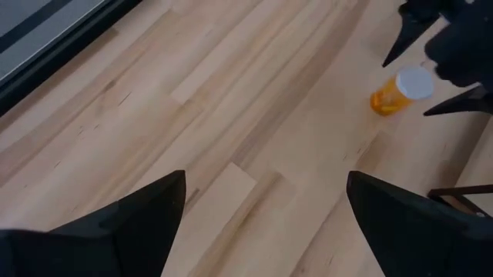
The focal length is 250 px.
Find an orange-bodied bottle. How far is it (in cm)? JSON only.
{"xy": [408, 88], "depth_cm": 29.2}
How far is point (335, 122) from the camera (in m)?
0.344
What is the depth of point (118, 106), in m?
0.319
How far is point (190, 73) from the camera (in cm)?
34.2
